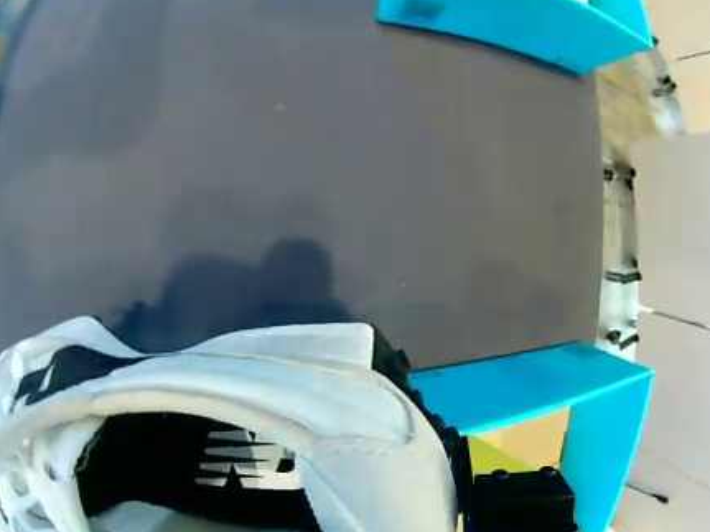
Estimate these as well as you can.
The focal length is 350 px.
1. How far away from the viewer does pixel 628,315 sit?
about 131.8 cm
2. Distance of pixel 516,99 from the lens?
about 36.7 cm
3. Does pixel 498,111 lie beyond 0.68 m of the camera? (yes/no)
no
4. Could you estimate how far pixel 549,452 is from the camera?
about 42.1 cm
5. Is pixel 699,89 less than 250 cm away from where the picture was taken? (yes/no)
yes
